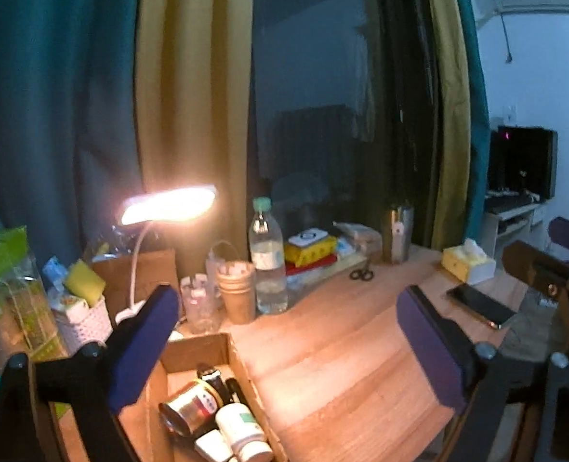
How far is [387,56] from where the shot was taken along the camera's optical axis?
112.3 centimetres

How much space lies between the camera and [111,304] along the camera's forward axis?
47.2cm

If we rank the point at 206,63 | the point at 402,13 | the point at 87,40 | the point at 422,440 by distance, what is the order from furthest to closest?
1. the point at 402,13
2. the point at 206,63
3. the point at 87,40
4. the point at 422,440

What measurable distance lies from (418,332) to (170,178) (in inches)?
23.51

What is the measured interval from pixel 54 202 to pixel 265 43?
2.279ft

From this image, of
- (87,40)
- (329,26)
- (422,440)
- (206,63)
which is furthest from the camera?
(329,26)

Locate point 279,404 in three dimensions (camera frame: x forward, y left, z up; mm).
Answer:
(364, 7, -245)

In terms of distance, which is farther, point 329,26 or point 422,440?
point 329,26

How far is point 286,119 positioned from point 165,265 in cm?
58.1

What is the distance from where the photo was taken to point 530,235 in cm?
128.8

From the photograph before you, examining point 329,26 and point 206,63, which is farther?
point 329,26

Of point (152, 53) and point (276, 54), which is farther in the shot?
point (276, 54)

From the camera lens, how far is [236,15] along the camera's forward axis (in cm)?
51.5

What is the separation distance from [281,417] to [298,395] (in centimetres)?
4.8

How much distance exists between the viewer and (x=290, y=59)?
2.668 feet

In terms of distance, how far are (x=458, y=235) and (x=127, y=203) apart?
4.248 feet

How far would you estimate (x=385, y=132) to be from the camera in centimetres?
127.4

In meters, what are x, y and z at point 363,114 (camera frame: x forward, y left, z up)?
(1.154, -0.334, 0.487)

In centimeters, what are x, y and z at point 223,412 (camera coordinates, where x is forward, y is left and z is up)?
(28.4, 6.8, -20.6)

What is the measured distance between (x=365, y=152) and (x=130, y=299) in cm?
108.9

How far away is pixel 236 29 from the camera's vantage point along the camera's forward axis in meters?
0.527

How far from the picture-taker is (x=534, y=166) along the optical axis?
1273 millimetres

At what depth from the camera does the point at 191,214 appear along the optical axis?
1.315 ft
